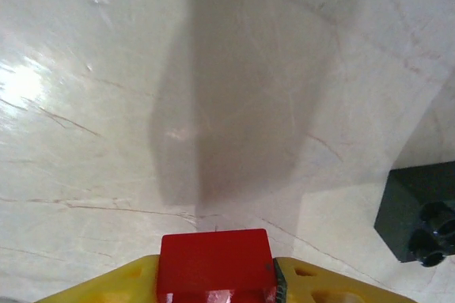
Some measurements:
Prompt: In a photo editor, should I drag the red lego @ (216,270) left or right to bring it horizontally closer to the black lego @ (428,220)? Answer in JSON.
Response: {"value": "right"}

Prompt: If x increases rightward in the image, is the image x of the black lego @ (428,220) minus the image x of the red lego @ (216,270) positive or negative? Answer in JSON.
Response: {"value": "positive"}

